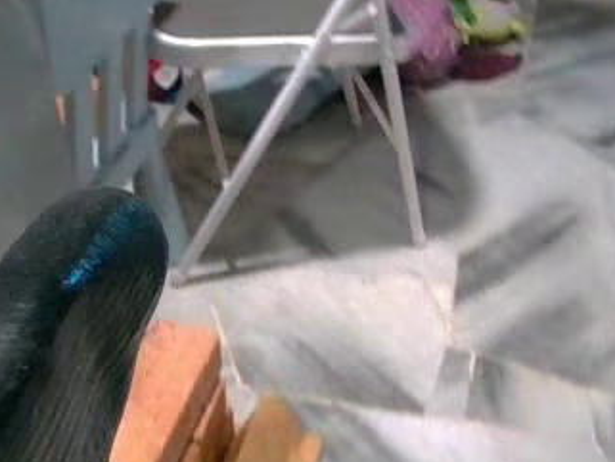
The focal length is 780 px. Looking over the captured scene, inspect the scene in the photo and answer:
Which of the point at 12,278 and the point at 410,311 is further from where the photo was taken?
the point at 410,311

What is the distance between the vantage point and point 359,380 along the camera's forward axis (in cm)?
108.6

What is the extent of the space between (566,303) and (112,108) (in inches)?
28.98

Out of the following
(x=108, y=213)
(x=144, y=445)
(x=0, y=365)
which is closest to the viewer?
(x=0, y=365)

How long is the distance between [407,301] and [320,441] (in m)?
0.29

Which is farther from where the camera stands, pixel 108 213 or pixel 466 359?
pixel 466 359

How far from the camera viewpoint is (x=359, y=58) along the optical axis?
3.508ft

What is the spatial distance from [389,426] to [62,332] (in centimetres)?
99.5

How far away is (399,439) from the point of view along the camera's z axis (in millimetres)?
1011

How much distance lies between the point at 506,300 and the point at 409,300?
0.503 ft

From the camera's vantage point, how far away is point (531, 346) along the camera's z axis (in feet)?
3.73

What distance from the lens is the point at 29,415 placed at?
0.218 ft

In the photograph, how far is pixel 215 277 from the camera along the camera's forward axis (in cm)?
124.7

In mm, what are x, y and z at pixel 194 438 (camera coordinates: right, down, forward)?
(-123, 227, 868)

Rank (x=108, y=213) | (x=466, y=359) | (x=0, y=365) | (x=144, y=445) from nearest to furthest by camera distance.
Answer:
1. (x=0, y=365)
2. (x=108, y=213)
3. (x=144, y=445)
4. (x=466, y=359)

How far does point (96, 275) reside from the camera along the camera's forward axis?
81mm

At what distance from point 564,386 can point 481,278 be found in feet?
0.76

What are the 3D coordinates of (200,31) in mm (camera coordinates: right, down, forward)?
(-141, -264, 1028)

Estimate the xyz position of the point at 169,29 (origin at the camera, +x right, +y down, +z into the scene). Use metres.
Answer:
(-0.182, -0.267, 1.031)

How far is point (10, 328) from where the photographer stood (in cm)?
6.8

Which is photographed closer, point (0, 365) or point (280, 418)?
point (0, 365)

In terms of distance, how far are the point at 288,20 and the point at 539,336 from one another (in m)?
0.59

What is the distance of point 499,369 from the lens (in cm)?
110.1
